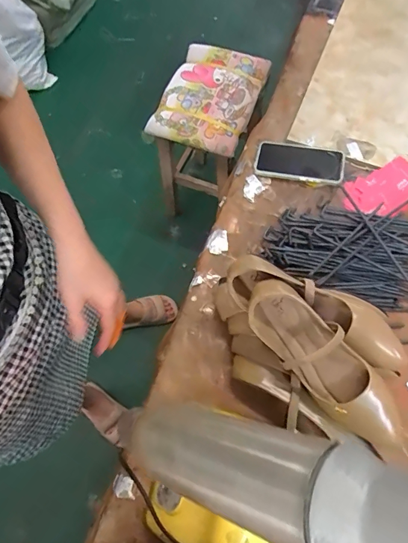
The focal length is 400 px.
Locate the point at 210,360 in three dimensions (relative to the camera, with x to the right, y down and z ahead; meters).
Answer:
(0.011, 0.146, 0.647)

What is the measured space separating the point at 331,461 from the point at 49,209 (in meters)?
0.40

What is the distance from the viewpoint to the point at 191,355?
650mm

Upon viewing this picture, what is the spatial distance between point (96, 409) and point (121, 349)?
0.626ft

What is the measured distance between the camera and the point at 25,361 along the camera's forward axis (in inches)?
20.15

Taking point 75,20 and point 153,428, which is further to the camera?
point 75,20

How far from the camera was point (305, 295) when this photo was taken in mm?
532

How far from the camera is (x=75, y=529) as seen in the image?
1.23 m

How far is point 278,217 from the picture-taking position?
2.387 feet

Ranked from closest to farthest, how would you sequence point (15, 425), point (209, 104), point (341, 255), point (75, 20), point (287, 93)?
1. point (15, 425)
2. point (341, 255)
3. point (287, 93)
4. point (209, 104)
5. point (75, 20)

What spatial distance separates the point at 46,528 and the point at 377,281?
1.22 m

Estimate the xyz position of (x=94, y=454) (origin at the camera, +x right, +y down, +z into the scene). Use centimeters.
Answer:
(-31.1, 52.2, 112.6)

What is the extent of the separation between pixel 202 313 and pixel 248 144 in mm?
365

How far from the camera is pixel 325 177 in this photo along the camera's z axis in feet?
2.37

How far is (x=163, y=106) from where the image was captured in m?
1.07

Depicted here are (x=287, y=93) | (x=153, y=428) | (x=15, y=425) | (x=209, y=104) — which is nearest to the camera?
(x=153, y=428)

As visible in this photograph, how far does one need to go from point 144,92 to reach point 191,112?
3.335 ft

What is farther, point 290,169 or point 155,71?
point 155,71

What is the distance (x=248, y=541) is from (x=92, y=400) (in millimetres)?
920

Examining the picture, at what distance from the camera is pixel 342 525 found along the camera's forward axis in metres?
0.17

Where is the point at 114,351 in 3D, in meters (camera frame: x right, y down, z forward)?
(-0.278, 0.250, 1.229)

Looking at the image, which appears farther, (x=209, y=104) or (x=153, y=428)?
(x=209, y=104)

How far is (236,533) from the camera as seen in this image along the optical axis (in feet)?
1.29
